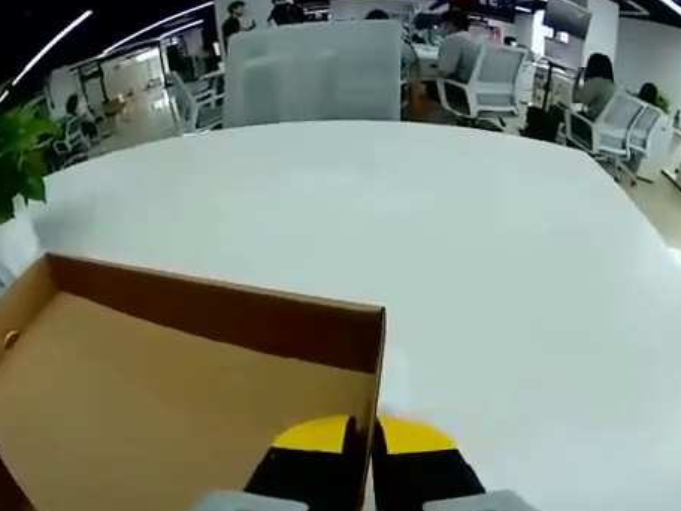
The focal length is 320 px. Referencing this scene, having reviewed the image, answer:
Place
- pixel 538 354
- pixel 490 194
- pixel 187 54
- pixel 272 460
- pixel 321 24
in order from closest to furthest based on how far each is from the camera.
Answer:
pixel 272 460, pixel 538 354, pixel 490 194, pixel 321 24, pixel 187 54

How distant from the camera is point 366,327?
14.2 cm

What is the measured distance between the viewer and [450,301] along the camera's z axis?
0.866 feet

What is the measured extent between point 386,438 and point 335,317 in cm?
6.5

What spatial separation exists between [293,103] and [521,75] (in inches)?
79.62

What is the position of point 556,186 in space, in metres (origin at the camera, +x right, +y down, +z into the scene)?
(0.355, -0.122, 0.425)

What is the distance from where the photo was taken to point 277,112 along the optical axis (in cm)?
71.3

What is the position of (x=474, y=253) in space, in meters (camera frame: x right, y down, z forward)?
(0.139, -0.004, 0.308)

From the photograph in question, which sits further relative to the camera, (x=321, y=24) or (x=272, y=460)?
(x=321, y=24)

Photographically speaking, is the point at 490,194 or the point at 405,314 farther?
the point at 490,194

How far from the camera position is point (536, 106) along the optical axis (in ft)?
8.41

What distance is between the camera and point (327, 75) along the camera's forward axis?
66.1 cm

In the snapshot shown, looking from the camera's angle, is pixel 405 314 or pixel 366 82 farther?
pixel 366 82

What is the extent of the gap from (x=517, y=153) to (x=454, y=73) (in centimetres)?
185.0

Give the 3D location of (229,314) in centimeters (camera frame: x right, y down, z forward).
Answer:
(-6.1, 3.2, 16.4)

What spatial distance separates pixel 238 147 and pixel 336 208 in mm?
336

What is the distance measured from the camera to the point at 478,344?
227 millimetres

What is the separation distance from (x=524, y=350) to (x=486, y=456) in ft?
0.32

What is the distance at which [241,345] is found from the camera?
177 mm

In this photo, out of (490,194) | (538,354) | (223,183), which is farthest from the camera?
(223,183)

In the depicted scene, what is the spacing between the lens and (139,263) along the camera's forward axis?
33.5 cm

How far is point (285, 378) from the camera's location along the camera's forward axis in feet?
0.54

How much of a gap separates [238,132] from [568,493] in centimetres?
81.4
